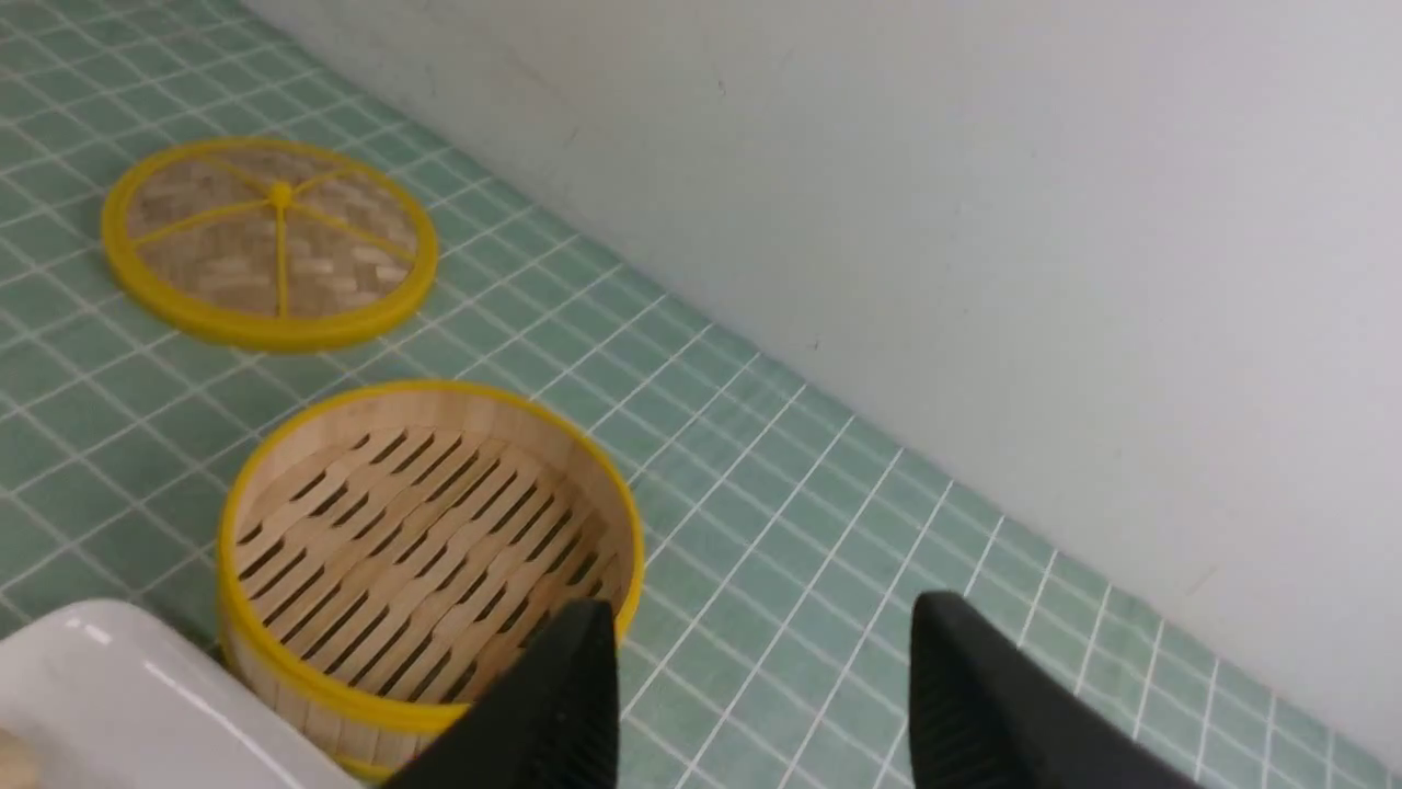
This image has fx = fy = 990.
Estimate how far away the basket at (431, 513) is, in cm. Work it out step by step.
Actual size ≈ 23.4 cm
Edge pixels: (228, 662), (595, 446)
Size in pixels = sqrt((595 - 228)^2 + (662 - 446)^2) = 426 px
Distance = focal length * actual size / size in pixels = 990 * 23.4 / 426 = 54.4 cm
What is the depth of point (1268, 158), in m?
0.583
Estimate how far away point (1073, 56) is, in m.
0.608
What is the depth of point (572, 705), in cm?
9.1
